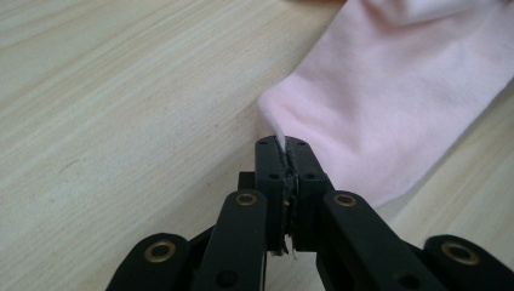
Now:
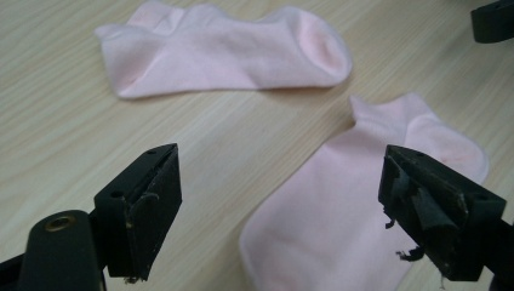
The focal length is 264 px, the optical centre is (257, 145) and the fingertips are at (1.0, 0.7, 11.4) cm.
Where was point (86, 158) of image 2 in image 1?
[66, 49]
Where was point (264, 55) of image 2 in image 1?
out of view
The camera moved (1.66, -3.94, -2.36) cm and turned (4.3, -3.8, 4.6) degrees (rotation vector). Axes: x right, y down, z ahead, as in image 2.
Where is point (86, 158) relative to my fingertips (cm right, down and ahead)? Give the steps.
Match in image 1: (66, 49)
Lens distortion: small
Corrected for the turn = (66, 49) rotated by (-4.3, 3.8, -4.6) degrees = (89, 88)
Shift in y = 88 − 158 = -70 px
Pixels from centre = 88 − 145 = -57 px
Depth = (focal length × move down − pixels from centre × move ahead) ÷ shift = (264 × (-3.94) − (-57) × (-2.36)) ÷ (-70) = (-1040.16 − 134.52) ÷ (-70) = -1174.68 ÷ (-70) = 16.8 cm
Right of the camera = (x − centre x) × depth ÷ focal length = (86 − 257) × 16.8 ÷ 264 = -10.9 cm
Down from the camera = (y − centre y) × depth ÷ focal length = (158 − 145) × 16.8 ÷ 264 = 0.8 cm
From the fingertips = (right, down, depth) − fingertips = (-10.9, 0.8, 16.8) − (1.0, 0.7, 11.4) = (-11.9, 0.1, 5.4) cm
Would closing now pinch that exact spot? no
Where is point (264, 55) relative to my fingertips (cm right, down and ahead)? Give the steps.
Match in image 1: out of view, so can't triangulate
Depth ≈ 18.3 cm
Right of the camera = (x − centre x) × depth ÷ focal length = (264 − 257) × 18.3 ÷ 264 = 0.5 cm
Down from the camera = (y − centre y) × depth ÷ focal length = (55 − 145) × 18.3 ÷ 264 = -6.2 cm
From the fingertips = (right, down, depth) − fingertips = (0.5, -6.2, 18.3) − (1.0, 0.7, 11.4) = (-0.5, -6.9, 6.9) cm
Would closing now pinch that exact spot? no
